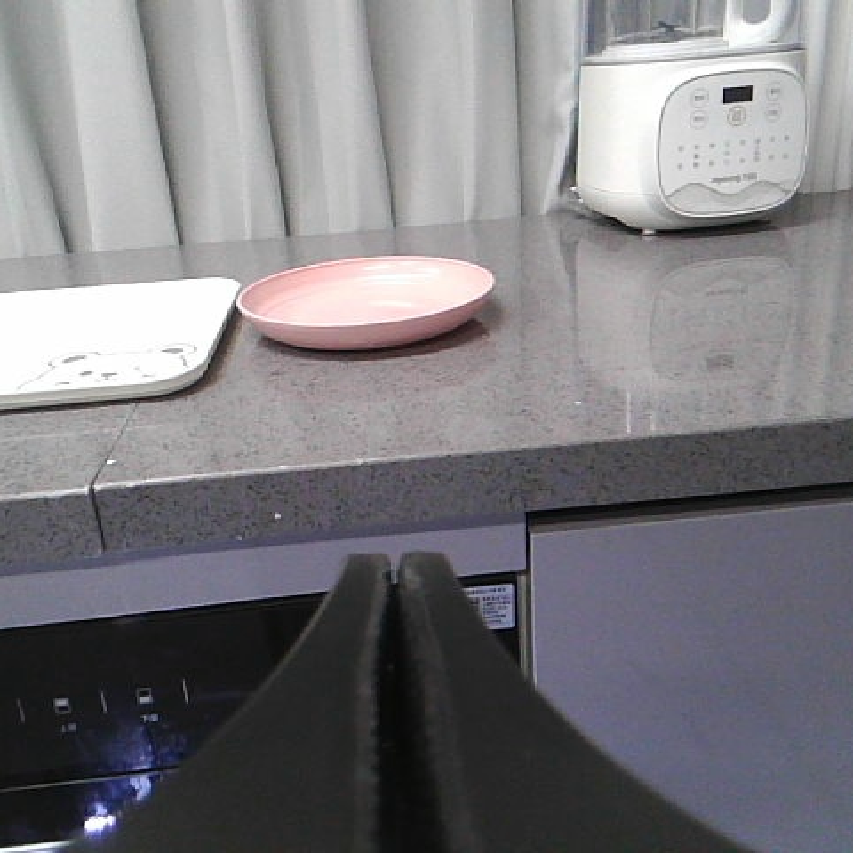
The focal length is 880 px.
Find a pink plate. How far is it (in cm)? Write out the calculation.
Location: (358, 302)
Edges: (241, 310), (487, 297)
Size in pixels = √((487 − 241)² + (310 − 297)²) = 246 px
Physical size ≈ 19.0 cm
Depth = focal length × physical size / size in pixels = 880 × 19.0 / 246 = 68.0 cm
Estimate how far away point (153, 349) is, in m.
0.651
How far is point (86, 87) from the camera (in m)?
0.981
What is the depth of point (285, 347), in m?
0.646
